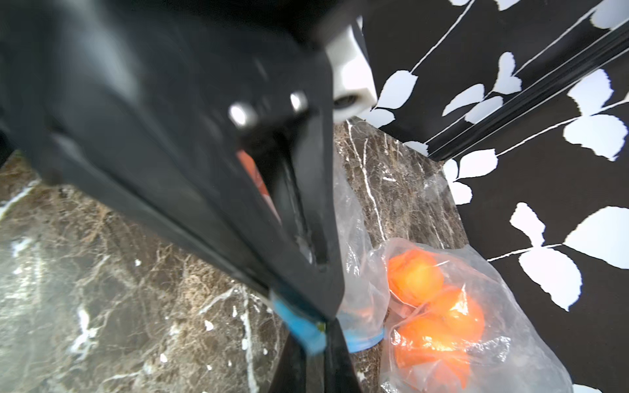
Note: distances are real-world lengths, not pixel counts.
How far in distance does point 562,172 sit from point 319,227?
0.620 meters

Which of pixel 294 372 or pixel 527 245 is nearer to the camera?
pixel 294 372

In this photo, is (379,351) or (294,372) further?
(379,351)

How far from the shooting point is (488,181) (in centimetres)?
54.5

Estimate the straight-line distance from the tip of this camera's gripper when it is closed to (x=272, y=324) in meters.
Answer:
0.143

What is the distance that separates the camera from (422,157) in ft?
1.876

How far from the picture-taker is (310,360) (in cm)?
22.1

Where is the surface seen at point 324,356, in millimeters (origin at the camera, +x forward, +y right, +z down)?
(71, 4, 47)

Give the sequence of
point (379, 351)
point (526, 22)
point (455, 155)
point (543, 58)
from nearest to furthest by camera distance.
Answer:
1. point (379, 351)
2. point (526, 22)
3. point (543, 58)
4. point (455, 155)

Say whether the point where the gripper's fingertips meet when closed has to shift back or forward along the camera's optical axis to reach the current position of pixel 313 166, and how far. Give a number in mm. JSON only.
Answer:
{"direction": "back", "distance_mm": 25}

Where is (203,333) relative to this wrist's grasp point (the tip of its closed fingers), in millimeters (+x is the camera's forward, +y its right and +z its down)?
(91, -92, 53)

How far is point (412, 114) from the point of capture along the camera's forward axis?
1.807 feet

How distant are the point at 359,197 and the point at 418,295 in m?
0.160

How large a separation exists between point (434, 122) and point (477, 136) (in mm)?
119

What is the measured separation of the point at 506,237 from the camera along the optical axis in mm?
489

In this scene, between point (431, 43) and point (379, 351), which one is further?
point (431, 43)

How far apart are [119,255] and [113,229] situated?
0.072ft

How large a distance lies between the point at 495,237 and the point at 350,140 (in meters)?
0.403

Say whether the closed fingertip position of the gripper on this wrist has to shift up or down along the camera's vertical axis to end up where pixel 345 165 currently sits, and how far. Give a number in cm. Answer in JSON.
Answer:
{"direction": "up", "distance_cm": 10.9}

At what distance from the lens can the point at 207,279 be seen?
0.667 feet

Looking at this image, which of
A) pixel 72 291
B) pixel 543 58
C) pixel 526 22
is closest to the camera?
pixel 72 291

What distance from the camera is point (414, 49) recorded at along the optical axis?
425 mm

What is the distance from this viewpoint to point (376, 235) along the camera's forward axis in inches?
13.90

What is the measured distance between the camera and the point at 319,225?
72mm

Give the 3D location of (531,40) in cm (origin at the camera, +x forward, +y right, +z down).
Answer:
(41.4, 41.4, -28.5)

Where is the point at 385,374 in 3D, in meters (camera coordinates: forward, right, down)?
(0.260, 0.087, 0.190)

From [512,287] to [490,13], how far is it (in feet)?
1.609
